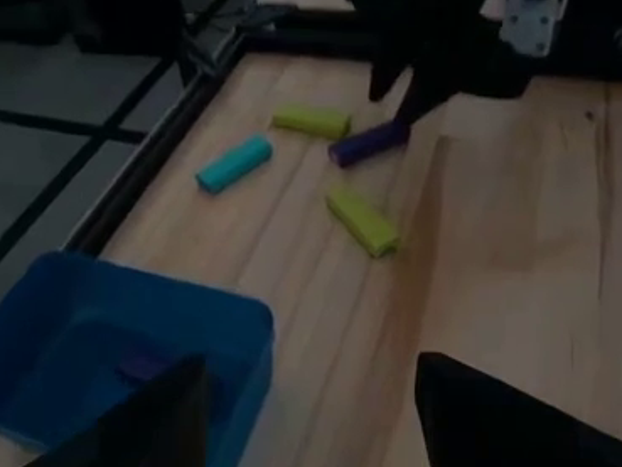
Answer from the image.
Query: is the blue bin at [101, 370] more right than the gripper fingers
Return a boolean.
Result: False
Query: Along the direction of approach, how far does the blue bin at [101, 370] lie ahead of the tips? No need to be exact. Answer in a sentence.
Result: The fingertips would draw even with the blue bin at [101, 370] after a forward move of 254 mm.
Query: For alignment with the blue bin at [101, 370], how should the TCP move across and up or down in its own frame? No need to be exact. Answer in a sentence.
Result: To center the blue bin at [101, 370] on the tool axis, the gripper moves 128 mm left and 141 mm down.
